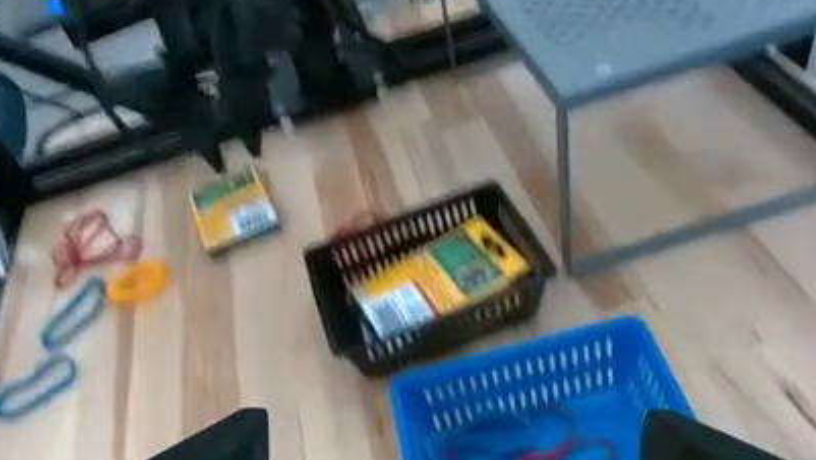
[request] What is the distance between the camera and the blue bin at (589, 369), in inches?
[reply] Somewhere near 16.0 inches.
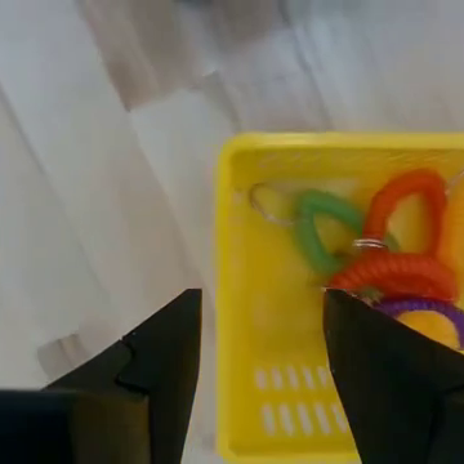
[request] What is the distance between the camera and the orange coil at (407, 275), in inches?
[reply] Somewhere near 6.5 inches.
